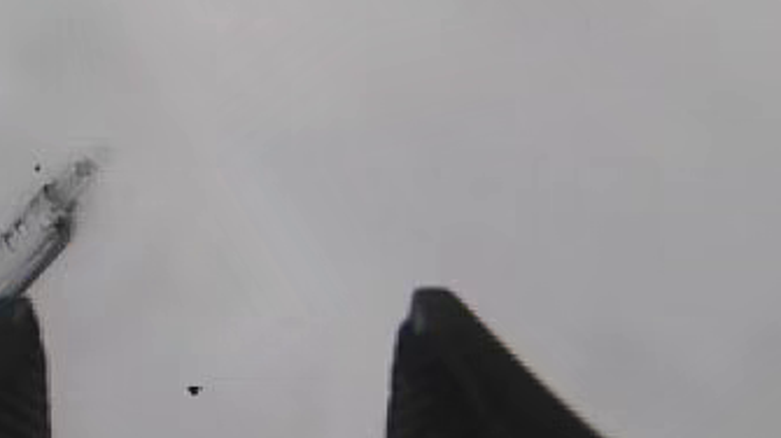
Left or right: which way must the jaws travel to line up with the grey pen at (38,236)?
left

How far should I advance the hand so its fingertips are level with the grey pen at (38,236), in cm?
17.7

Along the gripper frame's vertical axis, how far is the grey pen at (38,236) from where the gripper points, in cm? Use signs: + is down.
9.8

